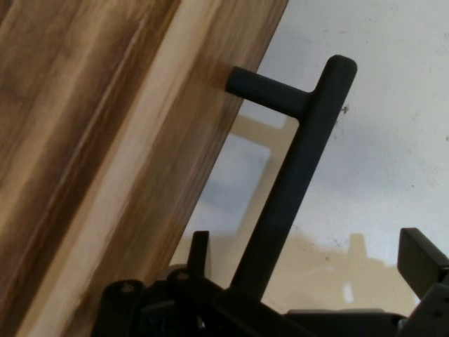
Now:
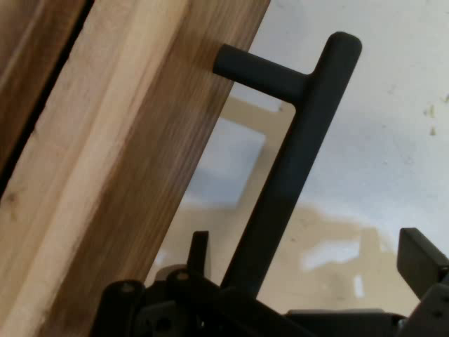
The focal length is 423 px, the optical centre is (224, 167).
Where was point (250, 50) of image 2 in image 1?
[257, 72]
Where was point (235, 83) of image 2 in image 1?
[244, 101]
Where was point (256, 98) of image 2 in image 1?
[263, 116]
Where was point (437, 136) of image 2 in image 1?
out of view
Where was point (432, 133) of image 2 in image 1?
out of view
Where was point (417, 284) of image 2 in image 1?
on the gripper
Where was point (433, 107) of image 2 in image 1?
out of view
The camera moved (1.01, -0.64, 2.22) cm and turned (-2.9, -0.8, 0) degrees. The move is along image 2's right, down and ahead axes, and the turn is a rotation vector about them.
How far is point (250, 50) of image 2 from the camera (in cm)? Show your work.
Match in image 1: (257, 72)
Lens distortion: small
With the camera's turn undone = (257, 72) rotated by (2.9, 0.8, 0) degrees = (263, 49)
Disparity in x = 263 − 250 = 13 px
Pixels from centre = 263 − 224 = 39 px
Depth = (focal length × move right − pixels from centre × move ahead) / disparity = (423 × 1.01 − 39 × 2.22) / 13 = (427.23 − 86.58) / 13 = 340.65 / 13 = 26.2 cm
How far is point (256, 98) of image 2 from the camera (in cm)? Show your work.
Match in image 1: (263, 116)
Lens distortion: small
With the camera's turn undone = (263, 116) rotated by (2.9, 0.8, 0) degrees = (269, 94)
Disparity in x = 269 − 256 = 13 px
Pixels from centre = 269 − 224 = 45 px
Depth = (focal length × move right − pixels from centre × move ahead) / disparity = (423 × 1.01 − 45 × 2.22) / 13 = (427.23 − 99.9) / 13 = 327.33 / 13 = 25.2 cm
